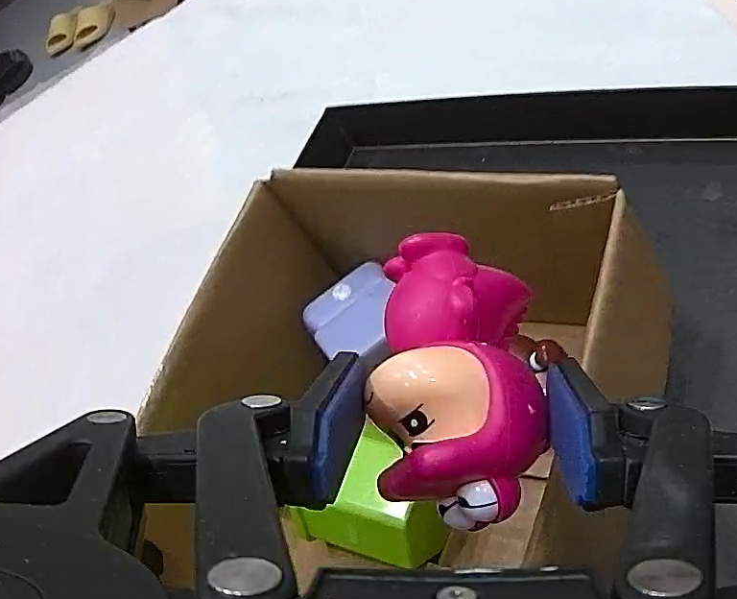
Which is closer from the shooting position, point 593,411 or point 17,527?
point 17,527

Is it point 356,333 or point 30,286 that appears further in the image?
point 30,286

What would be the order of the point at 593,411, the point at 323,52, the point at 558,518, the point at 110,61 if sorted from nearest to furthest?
the point at 593,411 < the point at 558,518 < the point at 323,52 < the point at 110,61

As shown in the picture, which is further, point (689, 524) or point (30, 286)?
point (30, 286)

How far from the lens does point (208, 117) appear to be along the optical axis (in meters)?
0.528

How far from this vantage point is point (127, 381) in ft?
1.350

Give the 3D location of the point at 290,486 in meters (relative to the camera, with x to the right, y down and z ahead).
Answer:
(-0.012, 0.027, 0.101)

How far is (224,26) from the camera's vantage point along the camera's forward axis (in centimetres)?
60.4

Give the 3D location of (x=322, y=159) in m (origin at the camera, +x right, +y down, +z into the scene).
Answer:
(-0.027, -0.080, 0.410)

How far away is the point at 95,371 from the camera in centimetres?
42.7

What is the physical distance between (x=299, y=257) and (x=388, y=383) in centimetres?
18.7

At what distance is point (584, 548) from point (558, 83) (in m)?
0.280

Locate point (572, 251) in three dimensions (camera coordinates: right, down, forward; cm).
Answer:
(7.2, -1.6, 24.5)

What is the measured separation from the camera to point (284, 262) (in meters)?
0.304

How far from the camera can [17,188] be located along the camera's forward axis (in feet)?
2.007

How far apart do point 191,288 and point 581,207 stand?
0.898 feet

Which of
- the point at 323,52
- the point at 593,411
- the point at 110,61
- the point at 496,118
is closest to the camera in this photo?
the point at 593,411

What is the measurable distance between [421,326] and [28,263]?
1.597 ft

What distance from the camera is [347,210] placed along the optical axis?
28.3cm

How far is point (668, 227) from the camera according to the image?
0.304 meters

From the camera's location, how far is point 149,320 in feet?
1.417

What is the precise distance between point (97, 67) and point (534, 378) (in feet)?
2.217

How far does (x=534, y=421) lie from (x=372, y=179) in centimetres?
15.5
